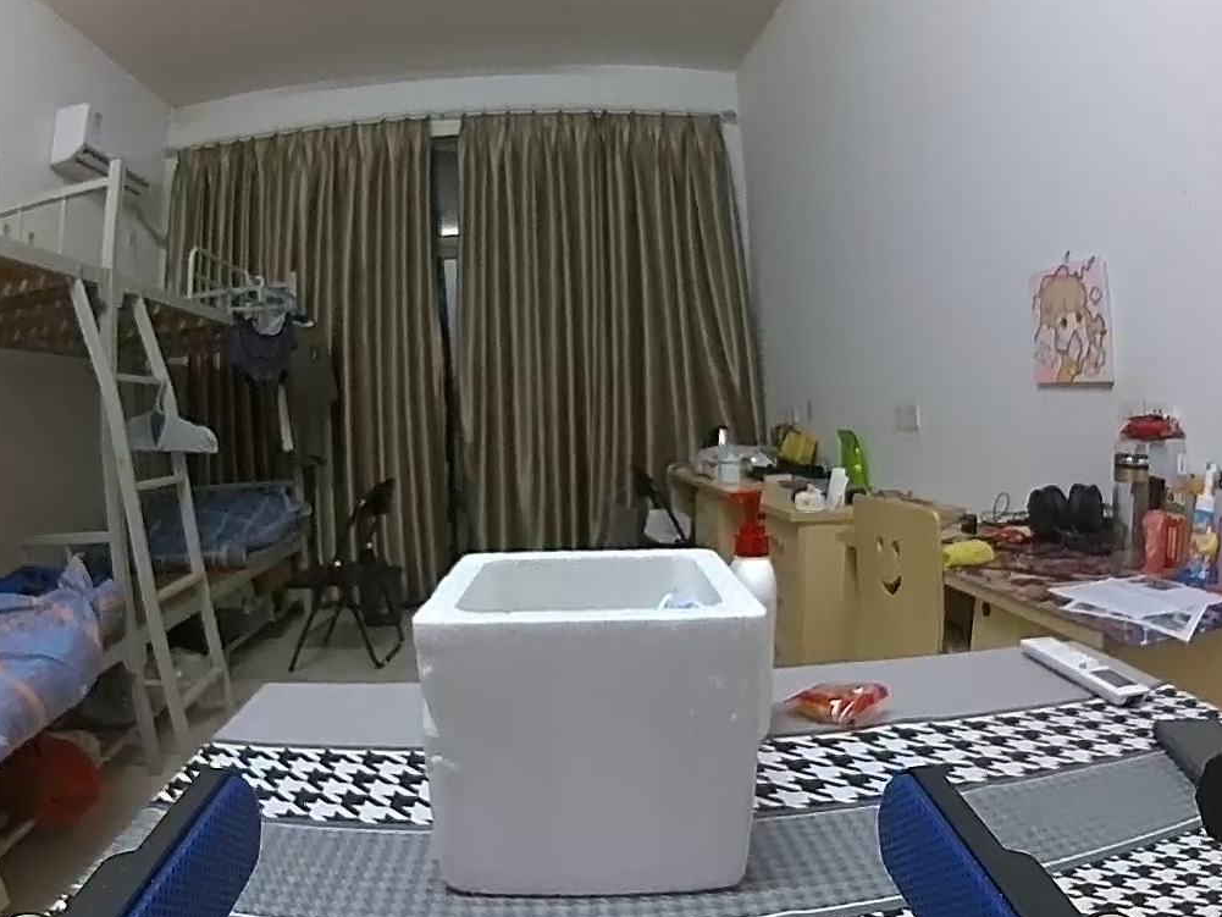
Q: Of the two, the white remote and the white foam box, which one is farther back? Answer in JSON.
A: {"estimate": "white remote"}
Q: How wide is the white foam box from the gripper's point of view? Answer in cm. Answer in JSON.
A: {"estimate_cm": 16.7}
Q: Give an estimate of the distance between the white foam box at (598, 718) and the white remote at (1094, 674). Answer in cm. Answer in JSON.
A: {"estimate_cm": 54.7}
